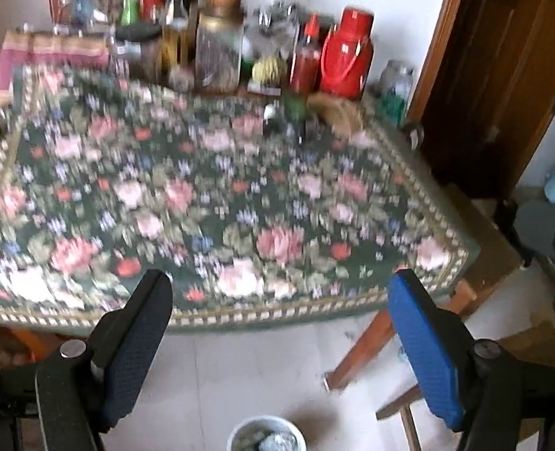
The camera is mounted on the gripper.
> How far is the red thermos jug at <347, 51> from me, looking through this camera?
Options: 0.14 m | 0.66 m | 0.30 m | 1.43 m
0.66 m
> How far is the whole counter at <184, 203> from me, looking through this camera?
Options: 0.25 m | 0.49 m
0.49 m
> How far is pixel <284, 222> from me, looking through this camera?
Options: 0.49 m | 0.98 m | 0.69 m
0.49 m
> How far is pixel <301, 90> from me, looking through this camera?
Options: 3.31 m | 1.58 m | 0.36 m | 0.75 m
0.75 m
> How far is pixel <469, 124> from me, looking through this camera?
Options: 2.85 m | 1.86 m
1.86 m
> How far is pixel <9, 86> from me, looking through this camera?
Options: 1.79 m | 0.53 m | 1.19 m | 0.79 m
0.53 m
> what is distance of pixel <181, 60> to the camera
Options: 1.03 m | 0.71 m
0.71 m
